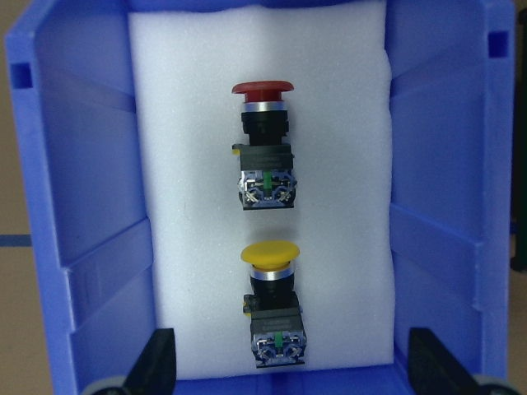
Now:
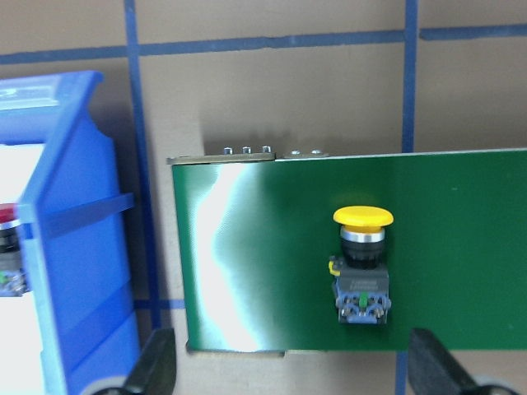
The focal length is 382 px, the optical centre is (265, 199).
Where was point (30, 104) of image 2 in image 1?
out of view
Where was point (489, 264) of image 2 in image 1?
out of view
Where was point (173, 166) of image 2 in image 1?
out of view
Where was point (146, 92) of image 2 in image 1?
out of view
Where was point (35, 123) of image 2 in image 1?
out of view
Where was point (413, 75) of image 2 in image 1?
out of view
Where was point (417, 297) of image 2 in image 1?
out of view
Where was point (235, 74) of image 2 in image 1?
out of view
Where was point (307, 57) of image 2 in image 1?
out of view
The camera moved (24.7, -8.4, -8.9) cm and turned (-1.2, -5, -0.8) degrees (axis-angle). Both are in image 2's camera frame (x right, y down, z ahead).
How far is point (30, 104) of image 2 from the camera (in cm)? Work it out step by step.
In image 1: out of view, so can't triangulate
Depth ≈ 29.0 cm
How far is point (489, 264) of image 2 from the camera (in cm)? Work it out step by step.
In image 1: out of view, so can't triangulate
Depth ≈ 27.6 cm
